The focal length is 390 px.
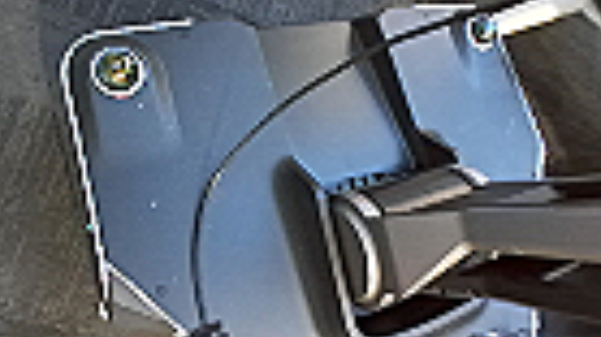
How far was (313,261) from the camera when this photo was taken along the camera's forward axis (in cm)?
44.3

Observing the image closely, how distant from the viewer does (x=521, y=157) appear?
61.2 centimetres

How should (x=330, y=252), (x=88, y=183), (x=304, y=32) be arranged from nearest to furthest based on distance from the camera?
(x=88, y=183) < (x=330, y=252) < (x=304, y=32)

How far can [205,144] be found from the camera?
0.423 metres

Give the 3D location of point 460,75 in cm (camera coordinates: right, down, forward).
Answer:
(23.9, -13.9, 60.4)

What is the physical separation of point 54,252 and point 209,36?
16.44 inches

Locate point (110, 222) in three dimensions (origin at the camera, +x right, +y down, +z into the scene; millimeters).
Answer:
(-186, 53, 365)

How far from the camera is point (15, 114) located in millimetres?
561

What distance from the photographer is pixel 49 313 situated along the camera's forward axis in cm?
56.8

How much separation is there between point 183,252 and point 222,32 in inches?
10.47

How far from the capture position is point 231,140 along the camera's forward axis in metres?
0.437

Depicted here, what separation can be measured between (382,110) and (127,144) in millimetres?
346

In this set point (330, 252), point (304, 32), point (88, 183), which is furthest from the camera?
point (304, 32)

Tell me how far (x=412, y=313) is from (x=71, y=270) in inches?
20.26

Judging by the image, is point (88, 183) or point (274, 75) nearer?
point (88, 183)

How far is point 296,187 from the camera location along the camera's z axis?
17.66 inches

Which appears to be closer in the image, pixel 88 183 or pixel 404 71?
pixel 88 183

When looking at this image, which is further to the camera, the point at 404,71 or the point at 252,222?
the point at 404,71

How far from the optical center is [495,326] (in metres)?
0.527

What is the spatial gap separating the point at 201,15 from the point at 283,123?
0.373m

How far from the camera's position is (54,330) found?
1.871 feet

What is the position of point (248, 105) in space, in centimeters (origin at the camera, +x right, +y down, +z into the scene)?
(-6.2, -7.4, 45.7)

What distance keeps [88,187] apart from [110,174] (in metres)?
0.024
